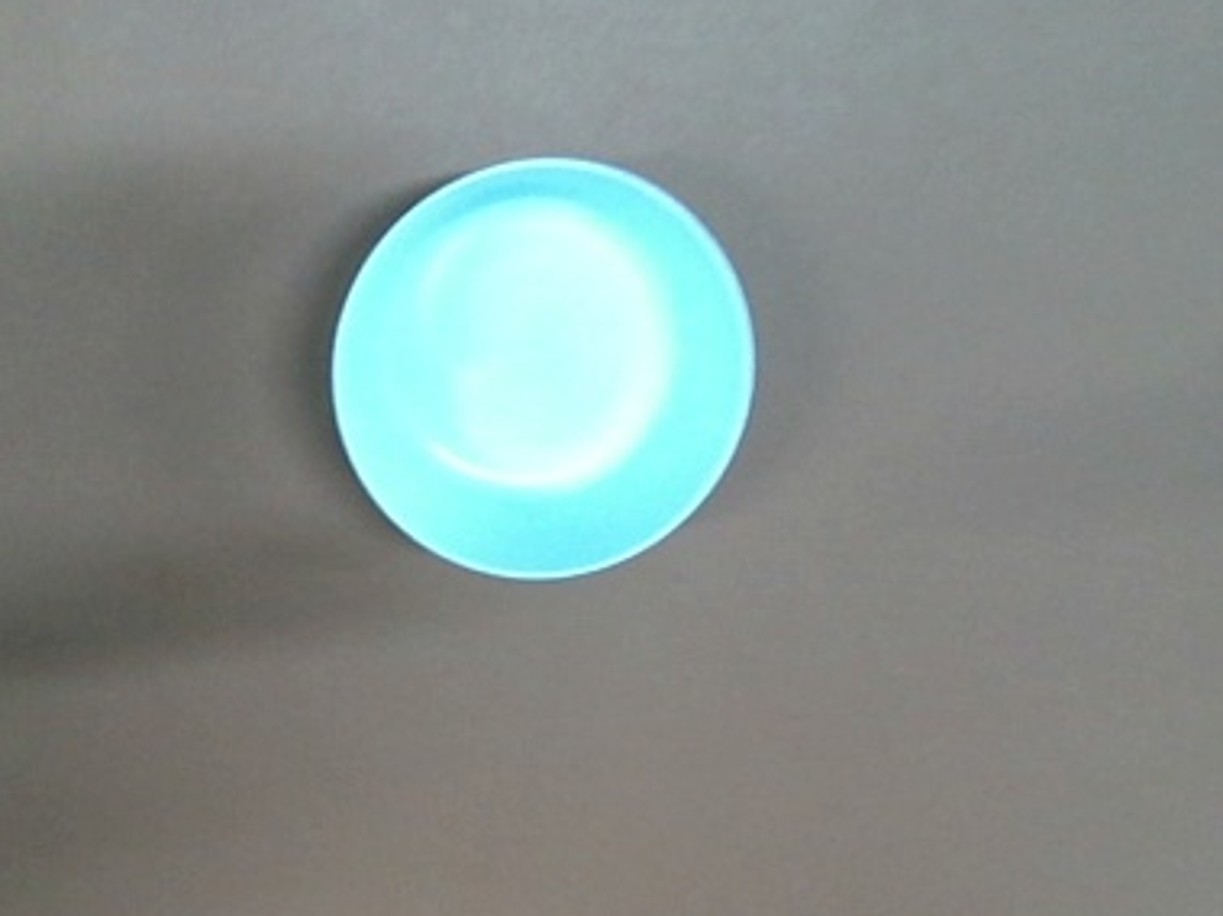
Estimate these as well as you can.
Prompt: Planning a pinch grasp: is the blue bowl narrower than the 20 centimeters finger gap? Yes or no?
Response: yes

